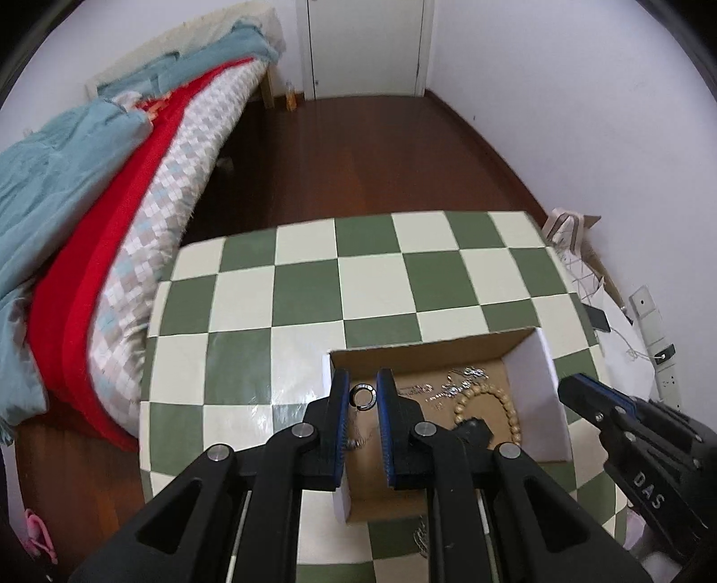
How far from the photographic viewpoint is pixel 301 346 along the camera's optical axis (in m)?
0.266

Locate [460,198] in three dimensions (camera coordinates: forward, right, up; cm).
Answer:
(105.8, 42.7, 45.0)

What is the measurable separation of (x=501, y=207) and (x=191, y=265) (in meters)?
1.182

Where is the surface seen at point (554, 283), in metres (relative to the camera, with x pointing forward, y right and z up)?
(0.307, 0.263, 0.029)

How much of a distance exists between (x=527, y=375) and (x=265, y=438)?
248 mm

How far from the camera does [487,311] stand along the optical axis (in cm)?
28.7

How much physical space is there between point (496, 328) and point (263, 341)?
9.81 inches

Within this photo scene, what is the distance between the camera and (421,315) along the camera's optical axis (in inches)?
11.15

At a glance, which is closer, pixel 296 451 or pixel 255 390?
pixel 296 451

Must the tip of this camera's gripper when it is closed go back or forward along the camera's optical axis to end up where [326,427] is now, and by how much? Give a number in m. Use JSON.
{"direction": "back", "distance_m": 0.052}

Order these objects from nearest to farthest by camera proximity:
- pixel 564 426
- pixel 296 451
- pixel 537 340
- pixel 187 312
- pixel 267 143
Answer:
pixel 296 451 < pixel 564 426 < pixel 537 340 < pixel 187 312 < pixel 267 143

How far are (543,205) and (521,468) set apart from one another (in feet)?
4.034

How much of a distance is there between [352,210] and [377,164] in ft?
1.143

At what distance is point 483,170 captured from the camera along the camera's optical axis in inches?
46.68

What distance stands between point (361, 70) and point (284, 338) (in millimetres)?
2139

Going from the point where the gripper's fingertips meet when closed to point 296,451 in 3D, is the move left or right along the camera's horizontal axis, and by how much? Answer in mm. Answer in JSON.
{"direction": "left", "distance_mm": 17}

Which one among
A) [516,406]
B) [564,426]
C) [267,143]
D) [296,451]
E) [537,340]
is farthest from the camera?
[267,143]

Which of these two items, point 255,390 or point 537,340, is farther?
point 255,390

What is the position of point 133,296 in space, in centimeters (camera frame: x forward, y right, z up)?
(29.5, -32.5, 1.1)

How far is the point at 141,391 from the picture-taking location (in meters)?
0.231

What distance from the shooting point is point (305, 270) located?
1.019 feet

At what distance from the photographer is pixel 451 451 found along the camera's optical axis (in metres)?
0.062

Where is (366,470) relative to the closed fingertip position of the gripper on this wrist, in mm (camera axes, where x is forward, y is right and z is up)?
(78, 5, -110)

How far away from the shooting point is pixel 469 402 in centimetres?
23.8

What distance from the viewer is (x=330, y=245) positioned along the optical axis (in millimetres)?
329

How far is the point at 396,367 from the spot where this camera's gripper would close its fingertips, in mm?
108
